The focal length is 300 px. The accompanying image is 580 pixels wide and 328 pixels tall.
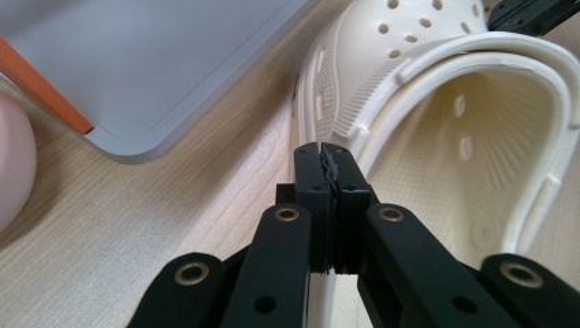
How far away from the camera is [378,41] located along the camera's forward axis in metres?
0.150

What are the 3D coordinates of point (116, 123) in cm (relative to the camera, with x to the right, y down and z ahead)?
(-9.3, -2.2, 15.9)

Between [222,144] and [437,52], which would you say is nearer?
[437,52]

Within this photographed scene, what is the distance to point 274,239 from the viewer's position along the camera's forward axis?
66 mm

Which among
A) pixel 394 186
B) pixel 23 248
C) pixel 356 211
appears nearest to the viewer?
pixel 356 211

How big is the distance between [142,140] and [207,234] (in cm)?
6.1

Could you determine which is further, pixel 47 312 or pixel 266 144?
pixel 266 144

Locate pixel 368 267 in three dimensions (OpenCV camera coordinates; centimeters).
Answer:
(2.0, 2.7, 7.6)

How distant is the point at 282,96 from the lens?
0.199 meters

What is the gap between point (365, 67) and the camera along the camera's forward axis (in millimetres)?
131

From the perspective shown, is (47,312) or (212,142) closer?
(47,312)

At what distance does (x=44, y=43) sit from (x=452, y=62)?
0.214 m

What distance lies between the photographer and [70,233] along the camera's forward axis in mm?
143

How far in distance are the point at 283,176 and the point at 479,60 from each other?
11.0 cm

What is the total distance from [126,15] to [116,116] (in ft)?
0.251

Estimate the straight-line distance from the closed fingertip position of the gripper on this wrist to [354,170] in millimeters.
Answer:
23

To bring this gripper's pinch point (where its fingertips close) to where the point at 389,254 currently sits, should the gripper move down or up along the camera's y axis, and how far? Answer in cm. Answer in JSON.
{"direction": "down", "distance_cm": 1.7}

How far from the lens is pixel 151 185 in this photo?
15.9cm

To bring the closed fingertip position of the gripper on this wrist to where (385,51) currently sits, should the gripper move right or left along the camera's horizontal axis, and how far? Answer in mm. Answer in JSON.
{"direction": "right", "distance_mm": 37}

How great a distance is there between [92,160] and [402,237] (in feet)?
0.528

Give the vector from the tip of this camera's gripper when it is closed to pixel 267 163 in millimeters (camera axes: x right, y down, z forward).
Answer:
(-23, -2, 66)

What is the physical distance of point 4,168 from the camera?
0.407 feet

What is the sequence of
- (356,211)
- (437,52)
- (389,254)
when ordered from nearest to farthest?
1. (389,254)
2. (356,211)
3. (437,52)

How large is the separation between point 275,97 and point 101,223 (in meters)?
0.123

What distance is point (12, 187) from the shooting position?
0.420 ft

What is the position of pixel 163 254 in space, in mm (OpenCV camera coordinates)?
(-63, 45, 147)

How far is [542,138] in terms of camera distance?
13.5cm
